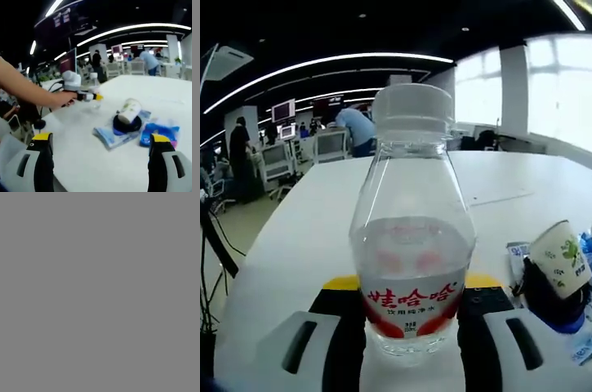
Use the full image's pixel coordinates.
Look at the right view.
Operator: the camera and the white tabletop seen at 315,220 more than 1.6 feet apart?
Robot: No
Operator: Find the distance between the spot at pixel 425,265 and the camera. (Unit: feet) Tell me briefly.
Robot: Around 0.2 feet.
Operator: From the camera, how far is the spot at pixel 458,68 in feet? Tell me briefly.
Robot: It's about 11.0 feet away.
